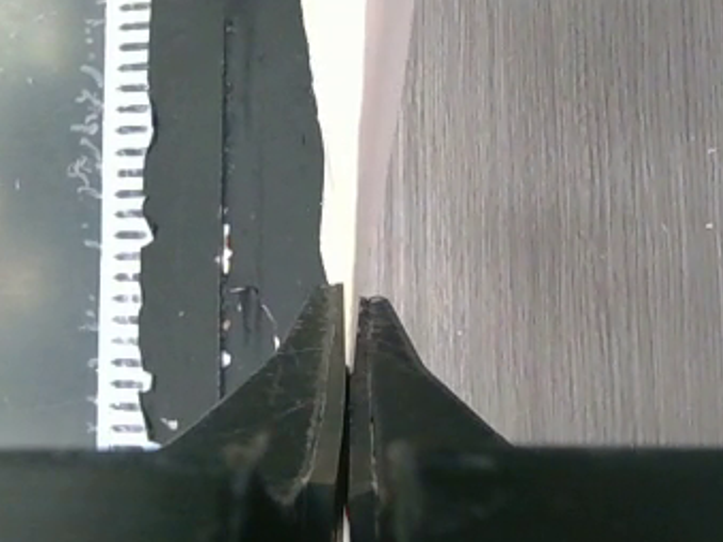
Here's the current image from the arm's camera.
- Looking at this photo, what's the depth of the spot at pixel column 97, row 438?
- The spot at pixel column 97, row 438 sits about 43.7 centimetres away.
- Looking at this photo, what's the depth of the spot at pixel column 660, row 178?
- The spot at pixel column 660, row 178 sits about 38.3 centimetres away.
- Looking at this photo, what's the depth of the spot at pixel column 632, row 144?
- The spot at pixel column 632, row 144 sits about 38.5 centimetres away.
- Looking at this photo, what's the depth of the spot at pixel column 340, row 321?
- The spot at pixel column 340, row 321 sits about 12.7 centimetres away.
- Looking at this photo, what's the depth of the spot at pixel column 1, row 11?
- The spot at pixel column 1, row 11 sits about 44.7 centimetres away.
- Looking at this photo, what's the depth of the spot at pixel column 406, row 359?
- The spot at pixel column 406, row 359 sits about 11.0 centimetres away.
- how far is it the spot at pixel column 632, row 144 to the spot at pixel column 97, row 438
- ~30.4 centimetres
